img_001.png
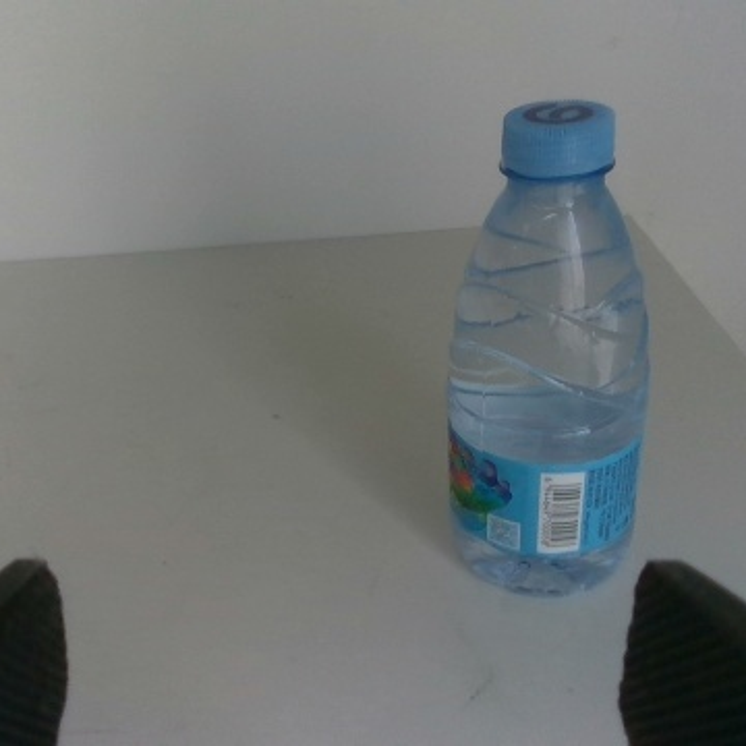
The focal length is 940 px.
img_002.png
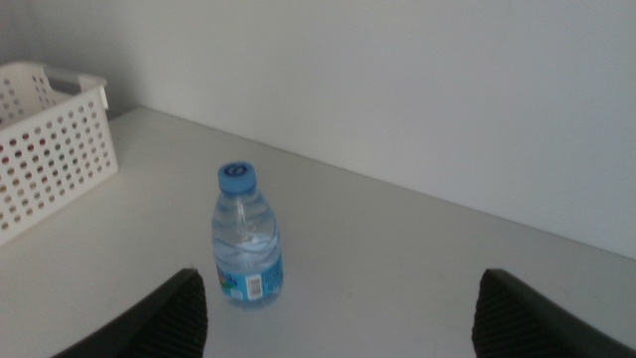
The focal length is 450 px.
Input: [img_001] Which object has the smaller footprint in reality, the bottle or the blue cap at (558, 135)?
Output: The blue cap
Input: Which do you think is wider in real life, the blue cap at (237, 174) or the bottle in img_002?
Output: The bottle
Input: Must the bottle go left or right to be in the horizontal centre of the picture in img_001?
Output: Left
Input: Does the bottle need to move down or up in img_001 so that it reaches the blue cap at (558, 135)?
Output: Up
